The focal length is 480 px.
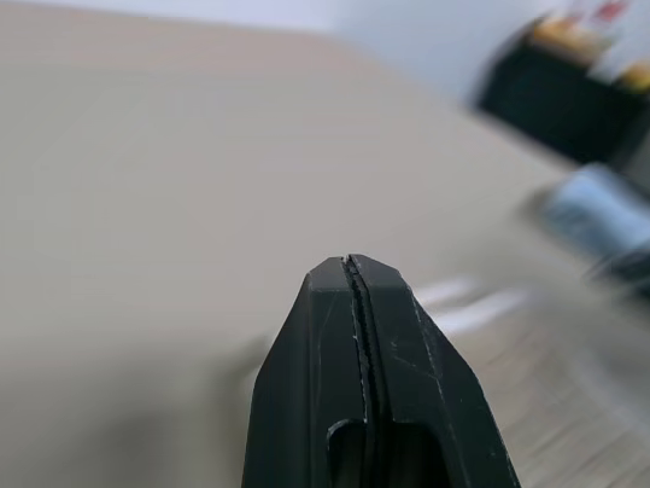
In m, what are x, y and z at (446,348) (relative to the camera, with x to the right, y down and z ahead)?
(0.018, 0.015, 0.070)

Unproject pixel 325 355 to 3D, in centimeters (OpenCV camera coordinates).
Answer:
(0.0, 1.5, 6.5)

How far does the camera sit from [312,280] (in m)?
0.081

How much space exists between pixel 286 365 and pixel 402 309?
0.065 ft

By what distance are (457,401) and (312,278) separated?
0.101 ft

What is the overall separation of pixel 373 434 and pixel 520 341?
25.1cm

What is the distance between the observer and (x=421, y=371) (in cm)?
6.5

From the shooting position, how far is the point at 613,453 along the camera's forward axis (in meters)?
0.238

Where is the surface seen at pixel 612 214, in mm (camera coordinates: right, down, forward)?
(265, -27, 447)

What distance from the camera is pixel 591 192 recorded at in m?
0.476

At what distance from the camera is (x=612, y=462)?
23.4 centimetres

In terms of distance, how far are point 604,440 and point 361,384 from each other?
0.240 metres

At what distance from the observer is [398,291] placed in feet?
0.255

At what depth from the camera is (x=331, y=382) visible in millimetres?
62

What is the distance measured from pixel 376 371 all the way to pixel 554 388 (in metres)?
0.237

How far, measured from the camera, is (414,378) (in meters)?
0.064

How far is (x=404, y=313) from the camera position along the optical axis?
7.3cm

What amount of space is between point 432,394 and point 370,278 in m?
0.024
